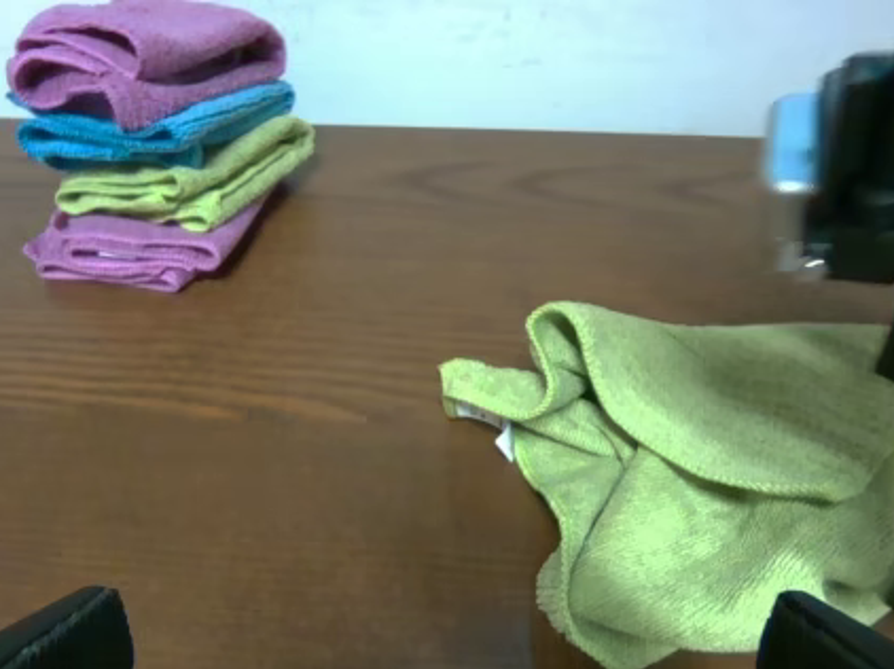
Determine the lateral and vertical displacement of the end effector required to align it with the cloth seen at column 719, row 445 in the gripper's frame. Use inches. right 4.4 in, then down 2.8 in
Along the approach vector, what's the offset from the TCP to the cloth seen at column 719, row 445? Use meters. 0.165 m
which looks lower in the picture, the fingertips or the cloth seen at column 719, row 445 the fingertips
